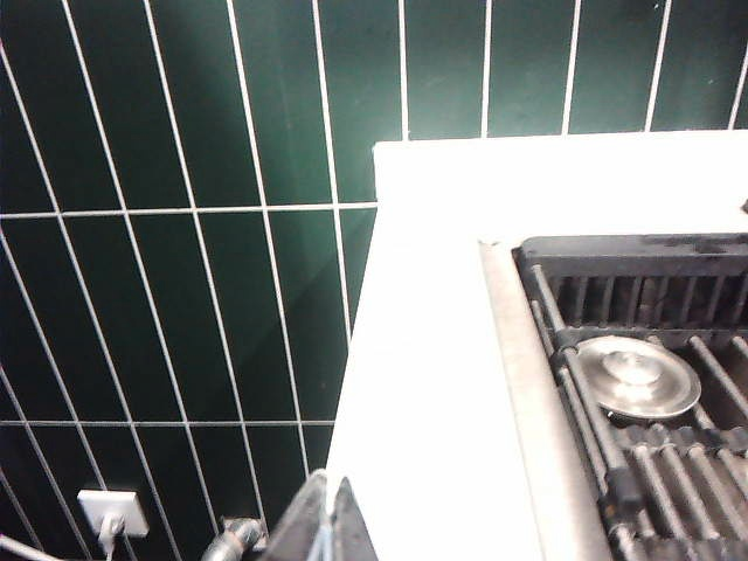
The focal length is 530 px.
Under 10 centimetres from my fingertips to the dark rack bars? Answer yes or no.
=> no
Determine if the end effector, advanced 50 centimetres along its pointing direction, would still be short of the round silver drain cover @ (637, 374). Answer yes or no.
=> no
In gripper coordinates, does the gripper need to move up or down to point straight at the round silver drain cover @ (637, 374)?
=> down
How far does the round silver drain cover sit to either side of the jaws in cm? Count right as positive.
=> 17.8
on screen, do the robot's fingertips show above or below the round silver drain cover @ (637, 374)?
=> below
